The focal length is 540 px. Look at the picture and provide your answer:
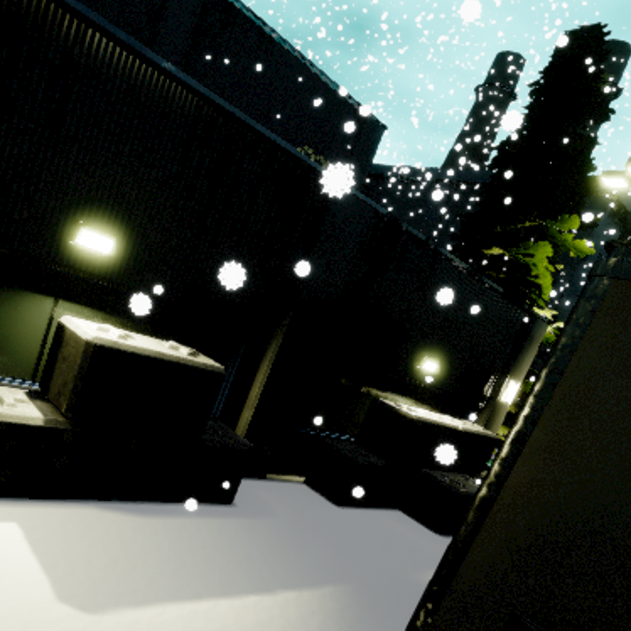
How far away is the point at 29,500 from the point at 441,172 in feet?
131

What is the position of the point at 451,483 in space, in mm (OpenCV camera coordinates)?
(2562, 3307, 10594)

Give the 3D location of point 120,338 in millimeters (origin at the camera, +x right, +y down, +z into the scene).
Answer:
(-2232, 268, 5911)

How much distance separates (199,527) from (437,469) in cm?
660

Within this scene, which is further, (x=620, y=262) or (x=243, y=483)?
(x=243, y=483)

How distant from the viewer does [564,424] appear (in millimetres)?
3499

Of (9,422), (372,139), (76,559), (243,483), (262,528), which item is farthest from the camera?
(372,139)

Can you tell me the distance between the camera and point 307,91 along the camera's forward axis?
18.3m

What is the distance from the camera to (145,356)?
5934mm

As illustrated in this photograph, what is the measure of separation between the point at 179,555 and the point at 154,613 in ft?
3.83

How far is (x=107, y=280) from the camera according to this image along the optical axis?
6659 millimetres

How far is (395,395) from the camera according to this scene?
12.1 m

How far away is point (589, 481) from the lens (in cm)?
331

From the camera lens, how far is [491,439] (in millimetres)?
12771

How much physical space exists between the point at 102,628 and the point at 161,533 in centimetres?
196

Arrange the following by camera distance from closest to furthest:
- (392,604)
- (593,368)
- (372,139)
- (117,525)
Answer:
(593,368) < (117,525) < (392,604) < (372,139)

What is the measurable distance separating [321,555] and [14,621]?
14.4 feet

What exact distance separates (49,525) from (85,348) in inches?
74.7

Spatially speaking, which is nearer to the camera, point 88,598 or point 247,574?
point 88,598

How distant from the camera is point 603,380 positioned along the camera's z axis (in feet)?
11.4

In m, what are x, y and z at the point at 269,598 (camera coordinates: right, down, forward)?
(-0.49, 3.05, 5.40)

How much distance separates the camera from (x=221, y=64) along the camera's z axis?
1599 centimetres

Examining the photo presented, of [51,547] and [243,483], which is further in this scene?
[243,483]
